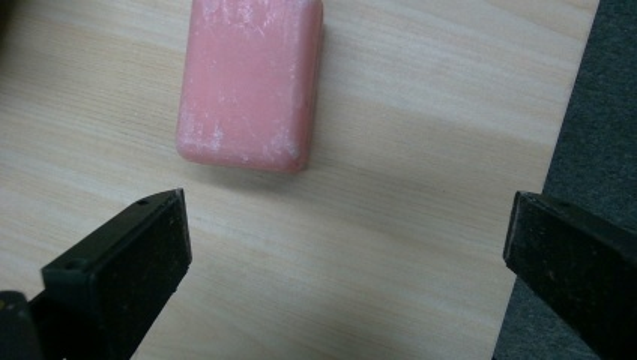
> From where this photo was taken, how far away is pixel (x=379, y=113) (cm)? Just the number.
15.0
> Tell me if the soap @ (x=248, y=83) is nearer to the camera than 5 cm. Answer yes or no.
No
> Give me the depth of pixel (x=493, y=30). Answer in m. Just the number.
0.145
